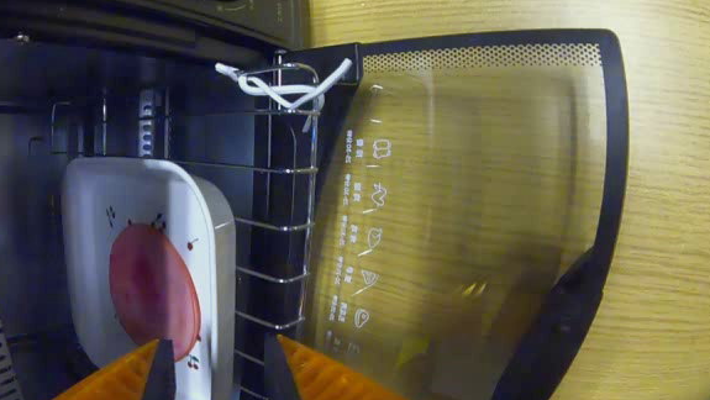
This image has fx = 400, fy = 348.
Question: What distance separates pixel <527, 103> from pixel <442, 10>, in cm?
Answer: roughly 6.6 centimeters

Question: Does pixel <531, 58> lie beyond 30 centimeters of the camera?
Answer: no

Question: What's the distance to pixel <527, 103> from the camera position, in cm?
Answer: Its depth is about 17.0 centimeters.

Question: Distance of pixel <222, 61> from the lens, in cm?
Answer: The depth is 14.9 centimeters.

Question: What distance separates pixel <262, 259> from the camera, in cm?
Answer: Depth: 17.4 centimeters.

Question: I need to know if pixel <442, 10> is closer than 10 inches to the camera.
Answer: yes

